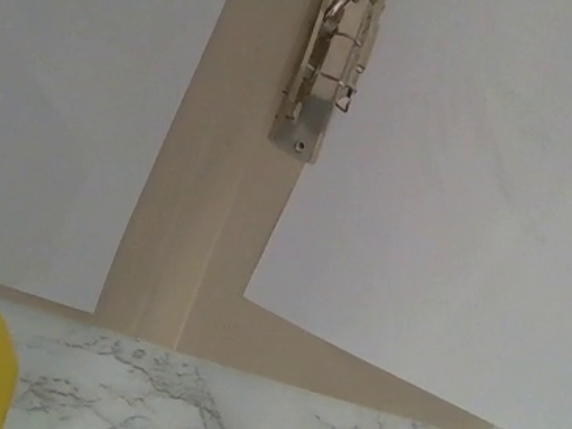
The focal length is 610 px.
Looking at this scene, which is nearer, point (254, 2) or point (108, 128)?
point (108, 128)

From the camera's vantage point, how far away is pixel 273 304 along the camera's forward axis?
30.2cm

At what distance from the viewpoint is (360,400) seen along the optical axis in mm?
337

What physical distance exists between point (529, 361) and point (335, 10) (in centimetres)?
20.2

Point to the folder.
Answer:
[208, 239]

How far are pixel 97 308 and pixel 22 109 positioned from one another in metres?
0.085

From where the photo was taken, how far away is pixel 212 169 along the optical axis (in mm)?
280

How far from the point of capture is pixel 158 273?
0.883 feet

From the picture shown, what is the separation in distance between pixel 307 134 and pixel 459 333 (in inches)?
5.13

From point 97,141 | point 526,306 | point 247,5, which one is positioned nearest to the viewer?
point 97,141

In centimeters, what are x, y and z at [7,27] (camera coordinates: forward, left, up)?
(22.9, 10.7, 7.2)

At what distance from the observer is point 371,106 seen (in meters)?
0.329

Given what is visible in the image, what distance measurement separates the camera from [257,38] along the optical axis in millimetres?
288

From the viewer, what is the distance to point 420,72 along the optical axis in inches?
13.67

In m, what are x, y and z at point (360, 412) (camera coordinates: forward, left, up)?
(0.339, -0.041, -0.106)

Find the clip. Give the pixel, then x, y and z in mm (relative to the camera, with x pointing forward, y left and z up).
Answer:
(331, 60), at (299, -23, 77)

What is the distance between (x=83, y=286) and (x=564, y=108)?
26.6 cm

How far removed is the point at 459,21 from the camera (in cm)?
35.8

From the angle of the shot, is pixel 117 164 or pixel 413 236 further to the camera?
pixel 413 236
